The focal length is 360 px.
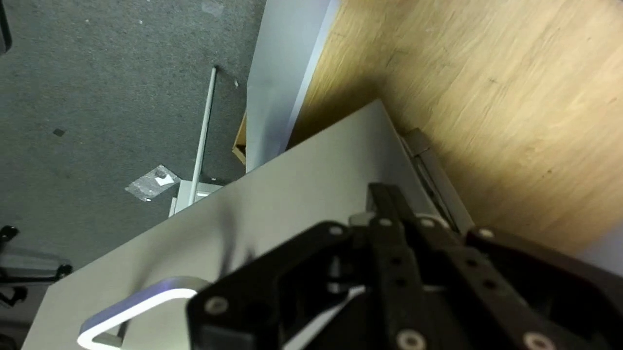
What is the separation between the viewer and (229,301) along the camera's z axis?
87mm

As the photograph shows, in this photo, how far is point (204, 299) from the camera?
0.087 metres

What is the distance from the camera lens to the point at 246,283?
0.093m

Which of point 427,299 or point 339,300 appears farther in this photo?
point 339,300

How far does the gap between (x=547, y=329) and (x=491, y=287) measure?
0.65 inches

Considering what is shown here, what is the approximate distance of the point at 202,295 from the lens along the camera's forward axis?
89mm

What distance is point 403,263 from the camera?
0.096m

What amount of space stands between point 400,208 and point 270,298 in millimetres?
70

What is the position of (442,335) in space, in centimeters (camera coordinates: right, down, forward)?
(2.8, 3.5, 7.9)

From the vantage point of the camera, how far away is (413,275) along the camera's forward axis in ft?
0.299

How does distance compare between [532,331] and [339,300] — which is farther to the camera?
[339,300]

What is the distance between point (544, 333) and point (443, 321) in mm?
20

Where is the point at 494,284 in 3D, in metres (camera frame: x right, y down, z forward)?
(0.045, 0.027, 0.088)

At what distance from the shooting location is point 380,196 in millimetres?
151

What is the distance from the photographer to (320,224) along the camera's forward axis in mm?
123
